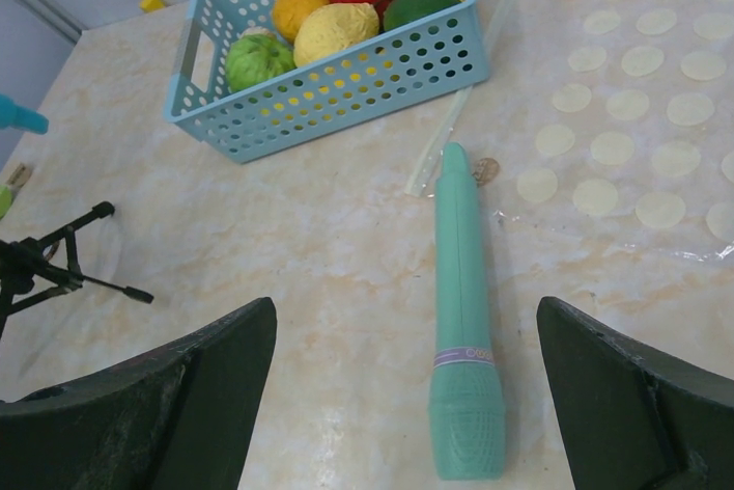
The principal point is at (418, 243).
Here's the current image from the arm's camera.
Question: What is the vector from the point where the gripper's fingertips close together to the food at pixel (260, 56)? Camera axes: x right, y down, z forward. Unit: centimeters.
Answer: [-14.5, -19.7, 27.1]

